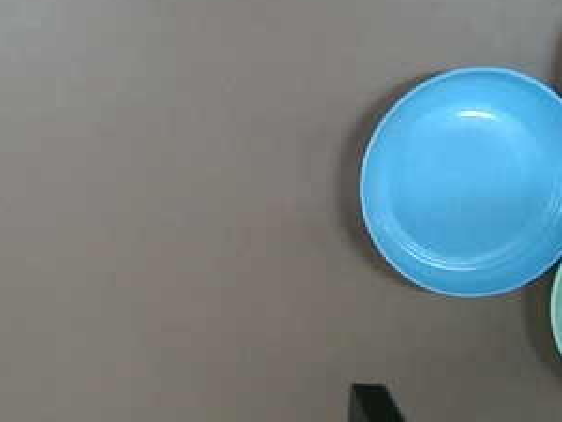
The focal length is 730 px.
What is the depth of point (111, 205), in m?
0.645
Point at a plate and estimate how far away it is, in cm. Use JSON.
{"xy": [478, 164], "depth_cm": 62.3}
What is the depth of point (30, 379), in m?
0.669
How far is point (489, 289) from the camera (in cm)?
62.3
